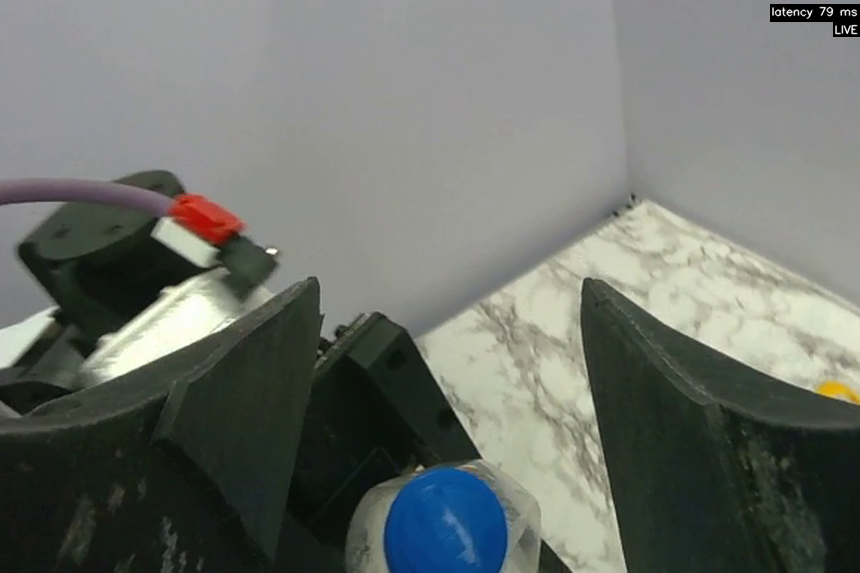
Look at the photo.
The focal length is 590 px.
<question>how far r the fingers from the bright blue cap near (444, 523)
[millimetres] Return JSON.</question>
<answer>{"estimate_mm": 52}</answer>
